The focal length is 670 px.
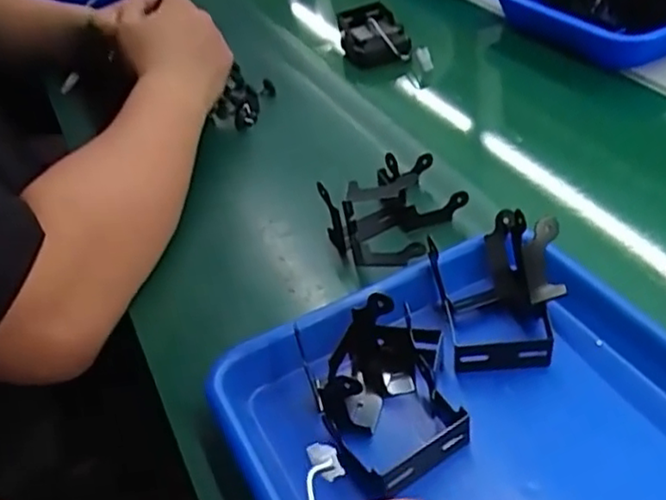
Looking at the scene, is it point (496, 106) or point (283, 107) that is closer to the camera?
point (283, 107)

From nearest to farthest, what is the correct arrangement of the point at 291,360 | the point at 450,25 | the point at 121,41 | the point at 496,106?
1. the point at 291,360
2. the point at 121,41
3. the point at 450,25
4. the point at 496,106

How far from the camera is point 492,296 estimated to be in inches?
17.66

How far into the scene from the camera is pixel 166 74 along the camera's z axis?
23.86 inches

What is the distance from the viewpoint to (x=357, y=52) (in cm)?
79.1

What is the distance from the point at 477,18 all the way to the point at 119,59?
616mm

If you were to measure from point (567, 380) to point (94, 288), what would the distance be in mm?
319

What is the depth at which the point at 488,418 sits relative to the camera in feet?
1.298

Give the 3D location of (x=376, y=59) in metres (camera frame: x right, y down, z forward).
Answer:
(0.053, -0.230, 0.811)

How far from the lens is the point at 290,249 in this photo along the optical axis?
1.768ft

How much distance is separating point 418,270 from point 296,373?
0.104 metres

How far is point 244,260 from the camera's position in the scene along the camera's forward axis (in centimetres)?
54.6

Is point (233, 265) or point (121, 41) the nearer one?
point (233, 265)

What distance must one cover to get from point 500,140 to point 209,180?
37.30 inches

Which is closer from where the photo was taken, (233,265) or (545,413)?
(545,413)

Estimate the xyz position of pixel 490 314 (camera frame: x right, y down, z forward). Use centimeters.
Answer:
(10.5, 4.3, 44.0)

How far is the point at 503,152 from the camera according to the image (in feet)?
4.829

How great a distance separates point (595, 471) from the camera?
352 mm

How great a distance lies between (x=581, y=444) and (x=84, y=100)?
0.724m

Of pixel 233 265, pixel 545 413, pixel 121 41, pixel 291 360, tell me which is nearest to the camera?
pixel 545 413

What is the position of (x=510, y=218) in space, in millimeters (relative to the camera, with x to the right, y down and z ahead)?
(122, -22, 452)

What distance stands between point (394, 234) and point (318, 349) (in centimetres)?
13.7

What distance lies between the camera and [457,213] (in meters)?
0.529
